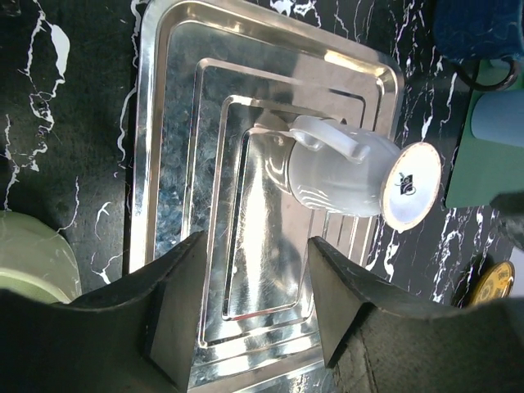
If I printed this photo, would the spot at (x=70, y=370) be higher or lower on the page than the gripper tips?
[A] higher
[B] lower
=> B
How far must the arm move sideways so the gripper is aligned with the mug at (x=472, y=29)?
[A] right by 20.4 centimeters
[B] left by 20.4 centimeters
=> A
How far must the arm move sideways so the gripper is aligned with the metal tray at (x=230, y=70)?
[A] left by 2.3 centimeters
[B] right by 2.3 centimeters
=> A
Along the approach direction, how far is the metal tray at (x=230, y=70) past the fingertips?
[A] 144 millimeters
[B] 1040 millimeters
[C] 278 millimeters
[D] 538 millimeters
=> A
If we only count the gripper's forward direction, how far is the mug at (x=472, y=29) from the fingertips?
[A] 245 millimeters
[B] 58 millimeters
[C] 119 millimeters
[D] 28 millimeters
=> A
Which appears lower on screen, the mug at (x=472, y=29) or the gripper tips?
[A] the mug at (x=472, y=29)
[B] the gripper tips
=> B
